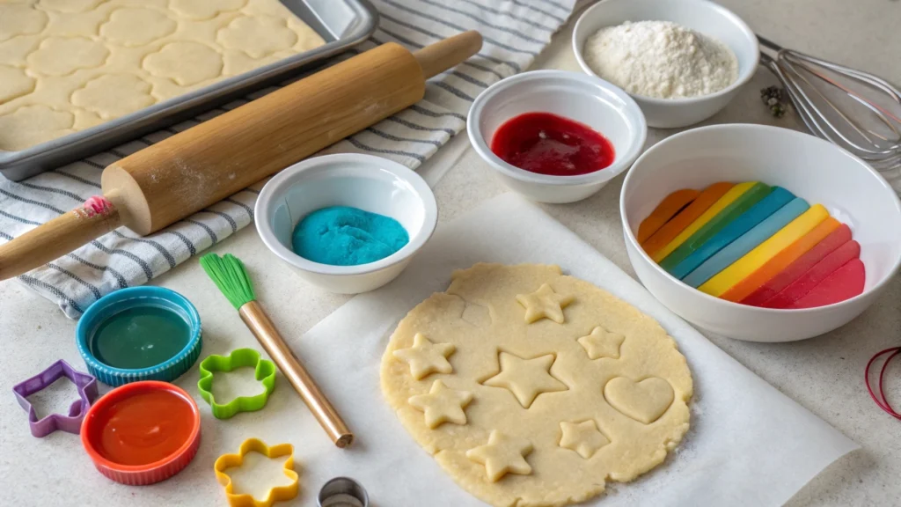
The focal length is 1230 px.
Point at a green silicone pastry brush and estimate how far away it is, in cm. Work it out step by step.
Pixel: (272, 340)
Endpoints: (211, 253), (347, 444)
Span in pixels = sqrt((347 - 211)^2 + (444 - 253)^2) = 234 px
Physical span: about 15.2 cm
Depth = focal length * physical span / span in pixels = 1230 * 15.2 / 234 = 79.9 cm
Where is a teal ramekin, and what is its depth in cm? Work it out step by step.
Pixel: (132, 302)
Endpoints: (75, 338), (200, 329)
Span in pixels = sqrt((200 - 75)^2 + (338 - 329)^2) = 125 px
Physical span: about 8.0 cm
Depth = focal length * physical span / span in pixels = 1230 * 8.0 / 125 = 78.7 cm
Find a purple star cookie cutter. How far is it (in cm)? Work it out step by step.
Pixel: (73, 410)
Endpoints: (27, 411), (97, 382)
Span in pixels = sqrt((97 - 27)^2 + (411 - 382)^2) = 76 px
Physical span: about 4.6 cm
Depth = focal length * physical span / span in pixels = 1230 * 4.6 / 76 = 74.4 cm
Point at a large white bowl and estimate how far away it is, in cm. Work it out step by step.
Pixel: (345, 191)
Endpoints: (255, 213), (437, 213)
Span in pixels = 437 - 255 = 182 px
Physical span: about 12.6 cm
Depth = focal length * physical span / span in pixels = 1230 * 12.6 / 182 = 85.2 cm
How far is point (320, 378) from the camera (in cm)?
78.4
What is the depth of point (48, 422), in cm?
74.4
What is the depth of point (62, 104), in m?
0.938
